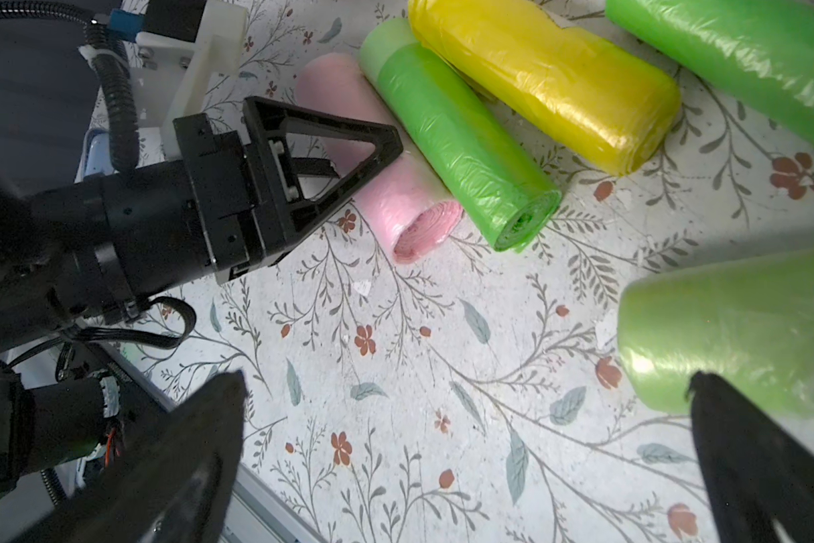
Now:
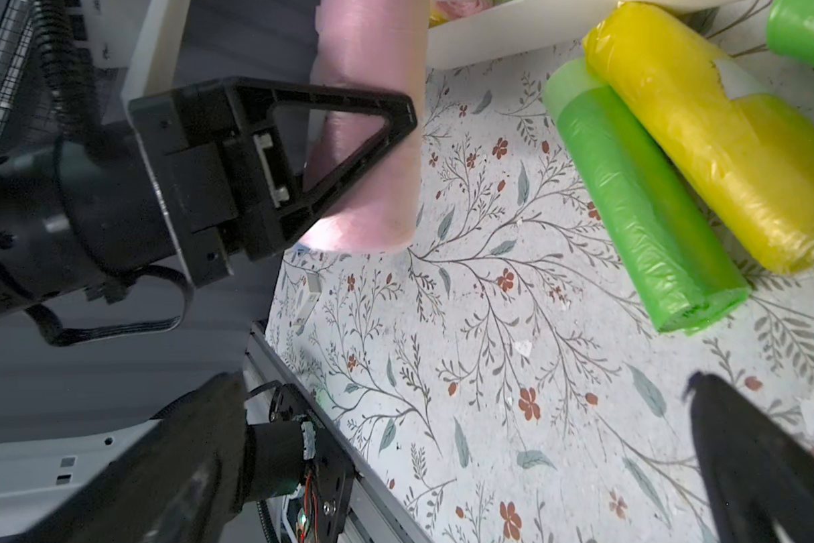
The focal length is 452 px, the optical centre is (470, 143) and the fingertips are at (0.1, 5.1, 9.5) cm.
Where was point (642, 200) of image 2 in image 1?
[467, 133]
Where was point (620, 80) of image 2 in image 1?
[447, 37]
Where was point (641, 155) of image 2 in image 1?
[464, 101]
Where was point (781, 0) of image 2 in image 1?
out of view
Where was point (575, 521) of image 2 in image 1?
[402, 440]
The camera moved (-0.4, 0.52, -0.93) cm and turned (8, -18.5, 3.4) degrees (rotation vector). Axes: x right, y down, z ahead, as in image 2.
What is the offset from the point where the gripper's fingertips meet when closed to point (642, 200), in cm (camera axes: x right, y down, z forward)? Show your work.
Match in image 1: (467, 133)
Lens distortion: small, but non-square pixels can throw off triangulation
Depth ≈ 21.8 cm
Right of the camera = (x − centre x) × depth ÷ focal length = (642 − 470) × 21.8 ÷ 452 = 8.3 cm
Down from the camera = (y − centre y) × depth ÷ focal length = (200 − 143) × 21.8 ÷ 452 = 2.7 cm
Offset = (right, down, depth) − fingertips = (8.3, 2.7, 21.8) − (0.1, 5.1, 9.5) = (8.2, -2.4, 12.3) cm
Would closing now pinch that exact spot? no
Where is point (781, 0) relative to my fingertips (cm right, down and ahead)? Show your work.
Match in image 1: out of view, so can't triangulate
Depth ≈ 19.1 cm
Right of the camera ≈ 13.2 cm
Down from the camera ≈ -5.6 cm
Offset = (right, down, depth) − fingertips = (13.2, -5.6, 19.1) − (0.1, 5.1, 9.5) = (13.1, -10.7, 9.6) cm
Would closing now pinch that exact spot? no
